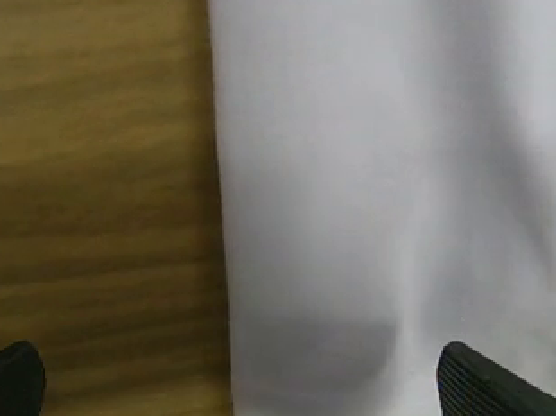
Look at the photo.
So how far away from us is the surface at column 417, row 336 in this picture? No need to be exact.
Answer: About 17 centimetres from the camera.
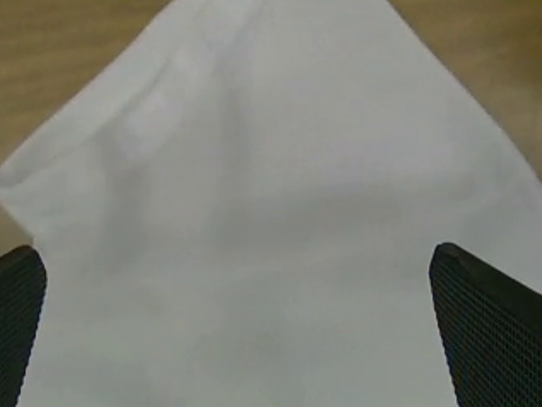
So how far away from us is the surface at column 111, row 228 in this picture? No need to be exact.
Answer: About 26 centimetres from the camera.
